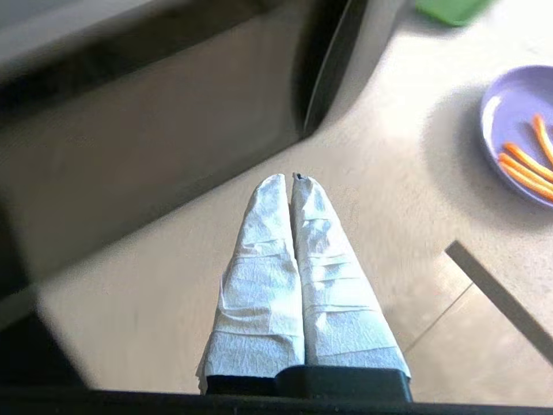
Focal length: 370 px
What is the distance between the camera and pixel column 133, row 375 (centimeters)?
34.6 cm
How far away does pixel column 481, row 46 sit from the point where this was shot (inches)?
21.1 in
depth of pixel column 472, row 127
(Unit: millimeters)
493 mm
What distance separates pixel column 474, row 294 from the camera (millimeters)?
428 mm
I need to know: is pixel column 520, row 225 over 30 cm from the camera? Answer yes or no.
yes
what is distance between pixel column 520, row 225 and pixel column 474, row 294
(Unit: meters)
0.108 m
